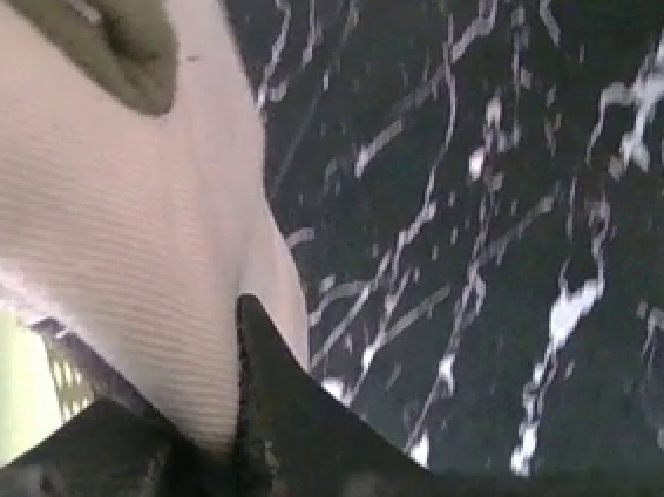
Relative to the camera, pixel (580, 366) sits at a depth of 15 in.
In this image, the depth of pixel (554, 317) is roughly 15 in.
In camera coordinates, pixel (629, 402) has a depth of 15 in.
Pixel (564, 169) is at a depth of 15 in.
